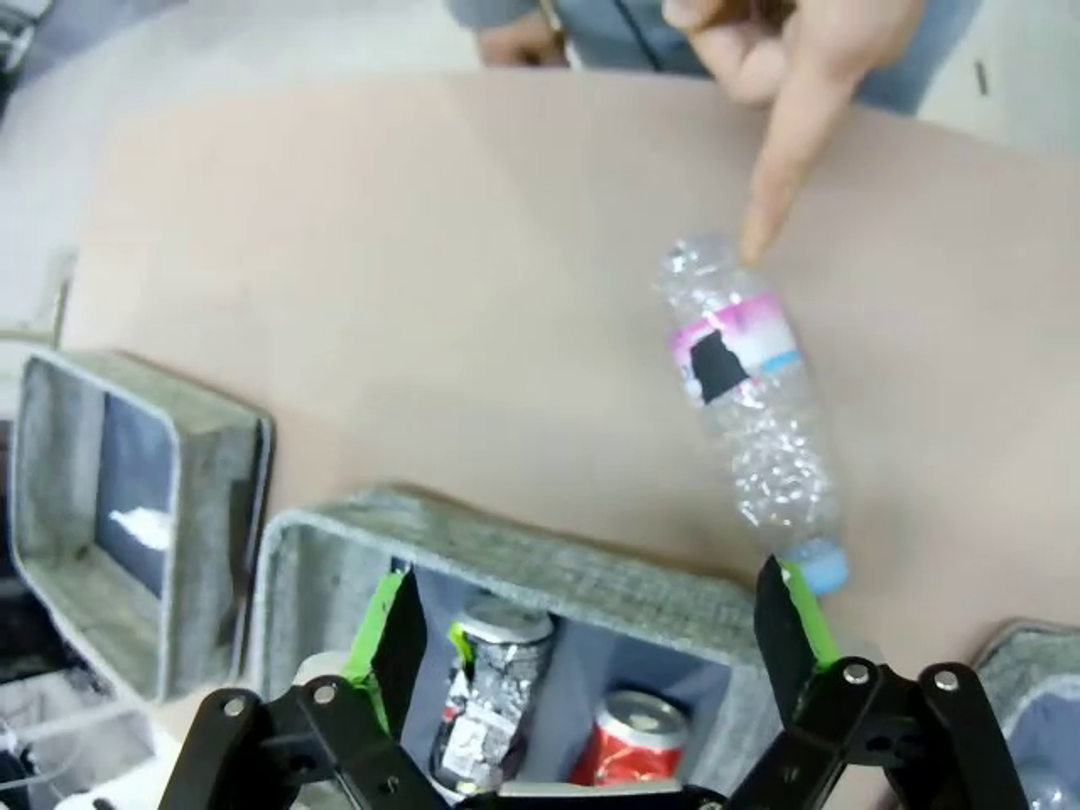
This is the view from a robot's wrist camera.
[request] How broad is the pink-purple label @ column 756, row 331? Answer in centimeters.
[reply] 3.1cm
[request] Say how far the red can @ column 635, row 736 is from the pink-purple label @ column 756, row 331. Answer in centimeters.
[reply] 19.3cm
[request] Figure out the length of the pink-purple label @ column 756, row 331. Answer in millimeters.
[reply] 49mm
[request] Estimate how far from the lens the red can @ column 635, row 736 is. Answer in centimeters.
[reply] 26.5cm
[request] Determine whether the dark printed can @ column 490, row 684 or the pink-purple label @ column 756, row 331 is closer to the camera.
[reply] The pink-purple label
